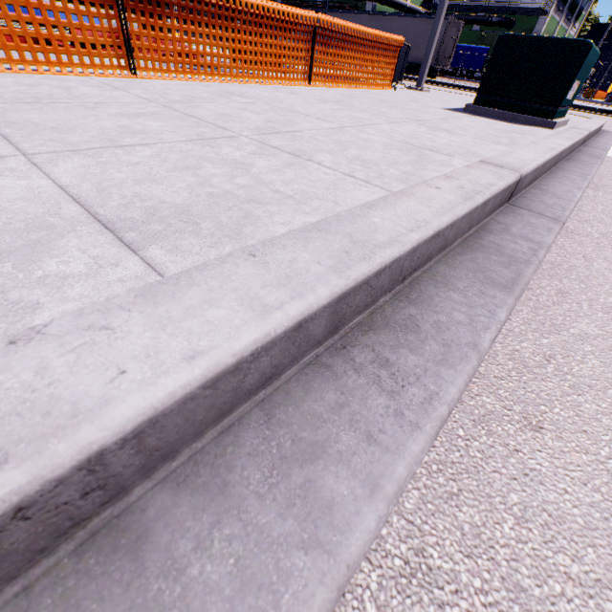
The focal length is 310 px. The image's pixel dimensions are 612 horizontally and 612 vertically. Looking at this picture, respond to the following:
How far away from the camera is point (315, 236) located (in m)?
1.06

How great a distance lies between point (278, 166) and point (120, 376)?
1.48 meters

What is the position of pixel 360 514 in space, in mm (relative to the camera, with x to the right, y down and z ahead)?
(112, 424, 622)

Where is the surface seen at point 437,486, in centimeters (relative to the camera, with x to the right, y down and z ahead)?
(32, 44, 75)

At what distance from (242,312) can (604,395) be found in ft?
4.09

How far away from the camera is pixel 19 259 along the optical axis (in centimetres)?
81

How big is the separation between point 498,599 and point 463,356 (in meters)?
0.59

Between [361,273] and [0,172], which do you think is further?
[0,172]

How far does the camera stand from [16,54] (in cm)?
562

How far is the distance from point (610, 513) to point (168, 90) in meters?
4.55

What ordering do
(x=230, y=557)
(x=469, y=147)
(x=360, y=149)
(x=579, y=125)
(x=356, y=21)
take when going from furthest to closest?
1. (x=356, y=21)
2. (x=579, y=125)
3. (x=469, y=147)
4. (x=360, y=149)
5. (x=230, y=557)

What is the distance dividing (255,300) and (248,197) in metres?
0.73

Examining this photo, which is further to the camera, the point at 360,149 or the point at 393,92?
the point at 393,92

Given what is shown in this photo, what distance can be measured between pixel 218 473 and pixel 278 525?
16cm

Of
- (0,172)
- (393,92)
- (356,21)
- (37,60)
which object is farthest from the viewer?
(356,21)

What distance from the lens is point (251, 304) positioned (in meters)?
0.75

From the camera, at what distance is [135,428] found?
20.5 inches

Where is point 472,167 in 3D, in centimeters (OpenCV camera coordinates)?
(117, -96, 214)

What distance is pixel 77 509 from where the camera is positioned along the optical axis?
0.52m

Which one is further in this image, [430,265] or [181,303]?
[430,265]

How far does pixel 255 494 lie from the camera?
0.63 m

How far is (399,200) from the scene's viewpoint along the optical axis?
1445 millimetres

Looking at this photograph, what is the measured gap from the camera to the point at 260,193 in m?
1.37
